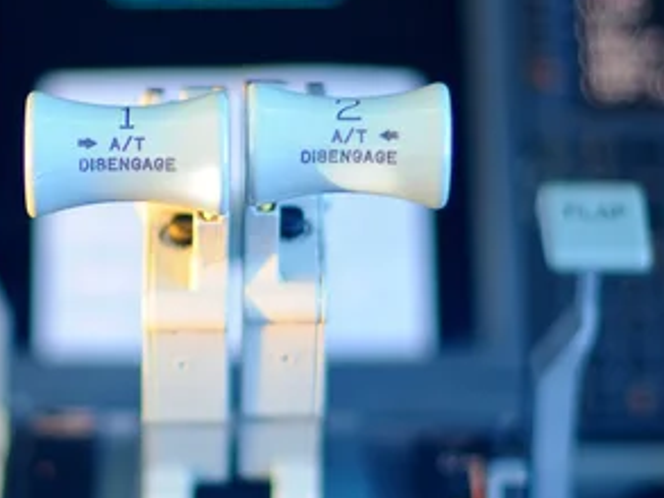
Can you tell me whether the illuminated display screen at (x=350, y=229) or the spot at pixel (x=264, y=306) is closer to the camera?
The spot at pixel (x=264, y=306)

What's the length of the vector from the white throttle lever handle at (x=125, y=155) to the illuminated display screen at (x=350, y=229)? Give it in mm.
About 226 millimetres

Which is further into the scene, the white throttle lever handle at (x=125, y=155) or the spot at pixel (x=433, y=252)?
The spot at pixel (x=433, y=252)

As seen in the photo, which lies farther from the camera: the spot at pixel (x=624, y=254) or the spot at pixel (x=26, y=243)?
The spot at pixel (x=26, y=243)

